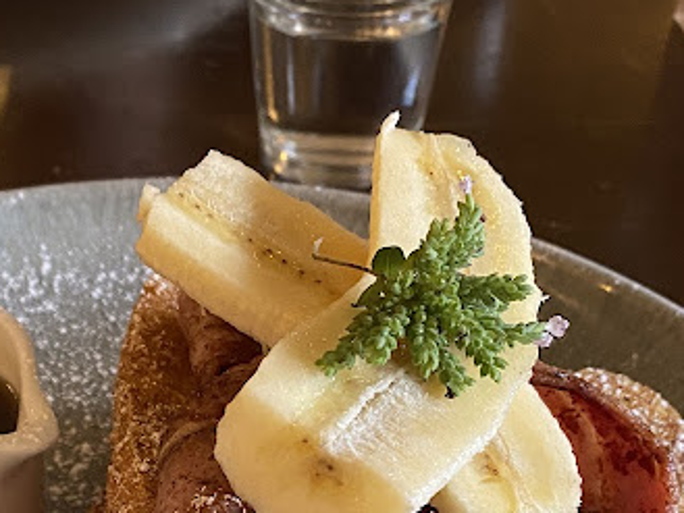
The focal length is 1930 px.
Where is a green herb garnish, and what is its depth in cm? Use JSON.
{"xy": [437, 308], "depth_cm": 30.2}
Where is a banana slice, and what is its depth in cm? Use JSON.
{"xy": [371, 408], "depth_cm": 30.3}
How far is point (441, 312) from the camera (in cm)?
30.2
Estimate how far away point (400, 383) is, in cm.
30.5
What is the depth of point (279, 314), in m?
0.331
